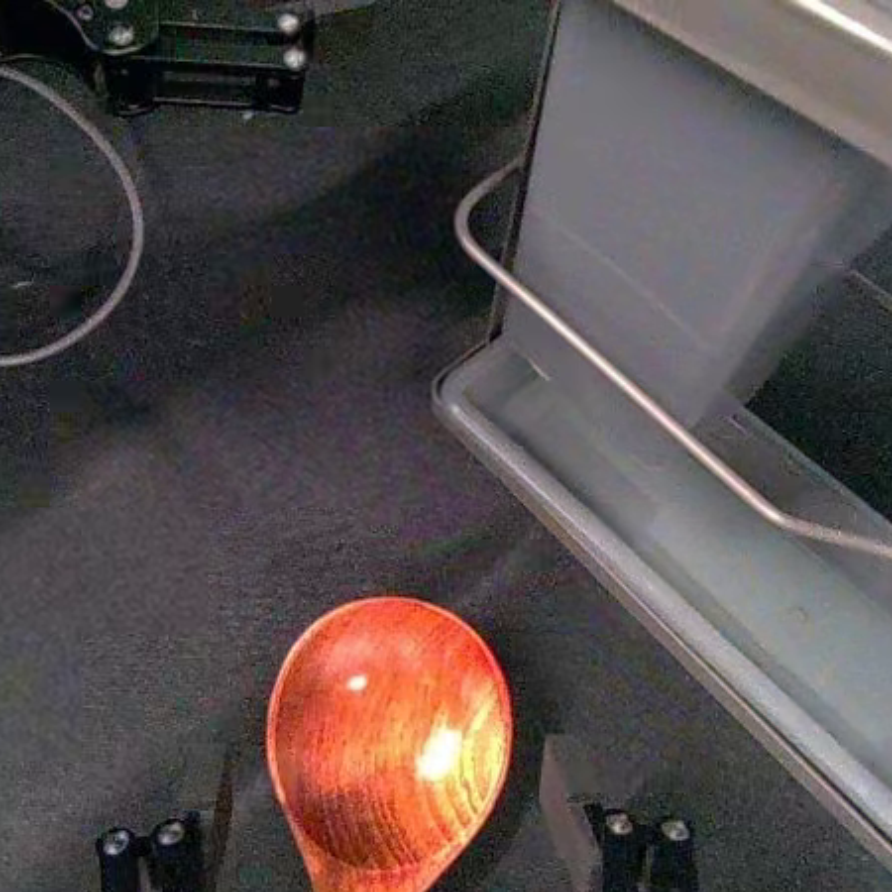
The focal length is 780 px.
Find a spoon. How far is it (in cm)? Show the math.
Position in the image: (389, 704)
Opposite edges: (271, 770), (510, 749)
Size in pixels = √((510 - 271)² + (770 - 749)²) = 240 px
True size ≈ 6.1 cm
Depth = focal length × true size / size in pixels = 780 × 6.1 / 240 = 19.8 cm
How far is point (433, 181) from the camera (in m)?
0.302
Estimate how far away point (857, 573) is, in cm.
21.5
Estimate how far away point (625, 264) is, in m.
0.162
